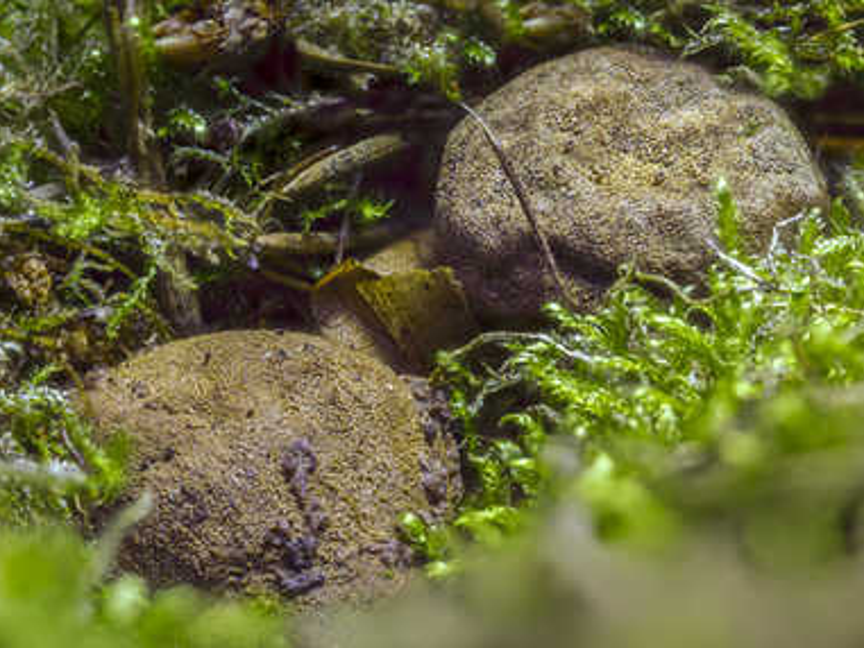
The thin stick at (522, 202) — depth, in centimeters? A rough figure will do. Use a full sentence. From the viewpoint of this photo, the thin stick at (522, 202) is 13 centimeters away.
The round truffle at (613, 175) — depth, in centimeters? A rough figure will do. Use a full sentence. From the viewpoint of this photo, the round truffle at (613, 175) is 13 centimeters away.
